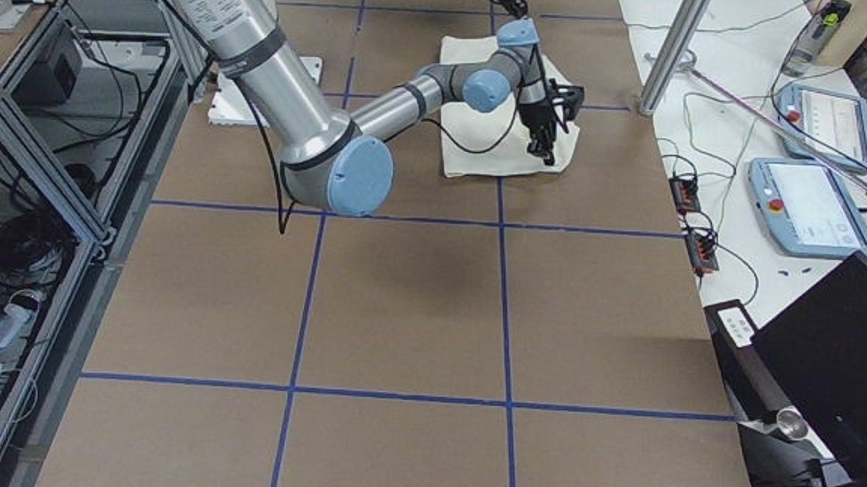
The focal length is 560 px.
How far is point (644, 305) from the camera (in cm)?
112.6
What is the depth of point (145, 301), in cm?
112.9
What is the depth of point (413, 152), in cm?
136.6
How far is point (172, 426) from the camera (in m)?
0.987
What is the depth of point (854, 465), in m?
0.893
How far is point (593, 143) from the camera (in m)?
1.390
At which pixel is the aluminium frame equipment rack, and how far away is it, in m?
(36, 184), 1.817 m
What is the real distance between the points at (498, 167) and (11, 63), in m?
1.441
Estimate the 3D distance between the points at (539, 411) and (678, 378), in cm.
27.4
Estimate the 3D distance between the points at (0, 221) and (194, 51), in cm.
131.1
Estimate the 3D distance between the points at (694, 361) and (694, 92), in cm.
94.6
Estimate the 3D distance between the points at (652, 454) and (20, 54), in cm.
194.4
